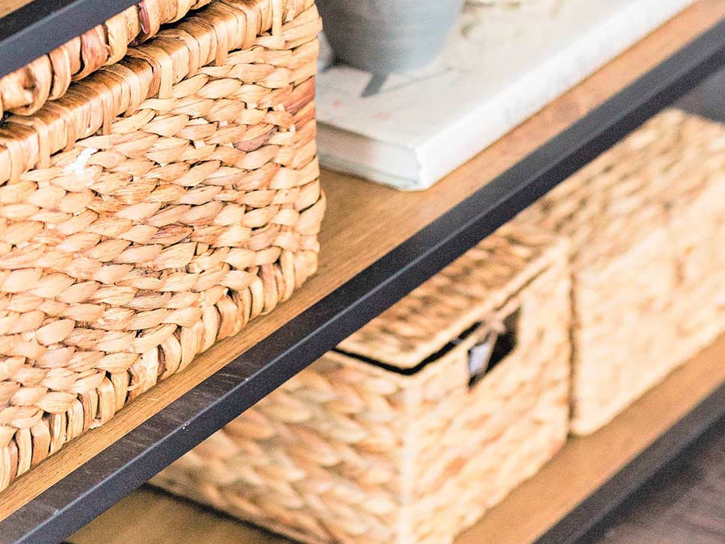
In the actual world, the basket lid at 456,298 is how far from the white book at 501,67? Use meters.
approximately 0.167 meters
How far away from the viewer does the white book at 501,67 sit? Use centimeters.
approximately 160.2 centimeters
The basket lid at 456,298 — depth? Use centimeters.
approximately 164.8 centimeters
